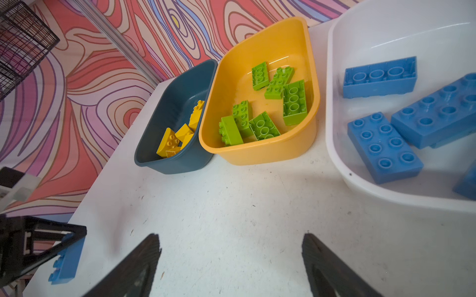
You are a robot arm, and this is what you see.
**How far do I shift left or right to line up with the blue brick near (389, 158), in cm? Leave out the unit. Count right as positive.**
15.0

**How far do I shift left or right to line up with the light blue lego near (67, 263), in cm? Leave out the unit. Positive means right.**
-23.4

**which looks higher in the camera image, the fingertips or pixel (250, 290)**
the fingertips

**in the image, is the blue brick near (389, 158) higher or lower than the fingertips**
higher

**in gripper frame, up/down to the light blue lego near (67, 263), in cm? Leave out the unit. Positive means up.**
-16.3

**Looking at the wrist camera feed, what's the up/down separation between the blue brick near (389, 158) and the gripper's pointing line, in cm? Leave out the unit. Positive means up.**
1.1

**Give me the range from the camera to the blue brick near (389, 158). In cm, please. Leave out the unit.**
15.3

